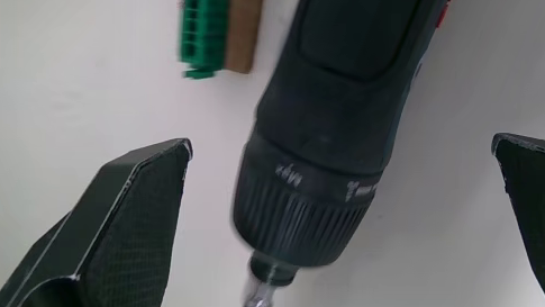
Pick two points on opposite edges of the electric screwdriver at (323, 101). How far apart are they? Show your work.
Actual size ≈ 3.3 cm
Opposite edges: (271, 80), (396, 130)
Size in the image = √((396 - 271)² + (130 - 80)²) = 135 px
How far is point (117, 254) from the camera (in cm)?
6.6
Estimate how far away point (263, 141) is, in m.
0.111
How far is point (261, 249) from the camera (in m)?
0.113
